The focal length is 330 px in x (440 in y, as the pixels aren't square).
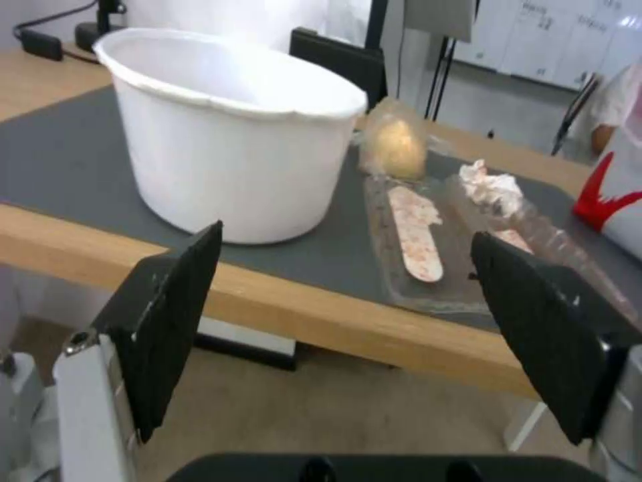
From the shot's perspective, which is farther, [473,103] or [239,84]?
[473,103]

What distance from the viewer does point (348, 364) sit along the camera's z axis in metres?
1.27

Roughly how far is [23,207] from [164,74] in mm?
154

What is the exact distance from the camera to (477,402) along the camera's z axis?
1.27 metres

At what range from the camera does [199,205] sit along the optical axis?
0.25 m

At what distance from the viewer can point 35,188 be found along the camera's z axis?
0.892ft

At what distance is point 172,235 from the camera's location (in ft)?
0.88

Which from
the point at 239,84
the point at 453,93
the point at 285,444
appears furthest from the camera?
the point at 453,93

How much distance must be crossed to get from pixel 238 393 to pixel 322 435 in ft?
0.97

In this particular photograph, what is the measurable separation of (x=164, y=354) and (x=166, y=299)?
11 millimetres

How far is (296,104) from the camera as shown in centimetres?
38.5

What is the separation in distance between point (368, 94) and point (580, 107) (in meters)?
2.02

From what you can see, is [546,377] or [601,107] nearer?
[546,377]

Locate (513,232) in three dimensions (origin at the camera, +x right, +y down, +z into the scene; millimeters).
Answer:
(228, -8, 377)

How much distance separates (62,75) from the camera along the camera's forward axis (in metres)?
0.48

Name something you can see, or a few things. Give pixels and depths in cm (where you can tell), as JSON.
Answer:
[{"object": "white bowl", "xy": [234, 134], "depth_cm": 22.0}, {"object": "crumpled white tissue", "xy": [495, 187], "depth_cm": 44.6}, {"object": "clear bag", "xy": [394, 143]}, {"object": "clear clamshell tray", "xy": [461, 268]}]

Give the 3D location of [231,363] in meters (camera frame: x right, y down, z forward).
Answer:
(-0.318, 0.329, 1.165)

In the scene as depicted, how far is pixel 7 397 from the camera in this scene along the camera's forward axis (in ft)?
0.22
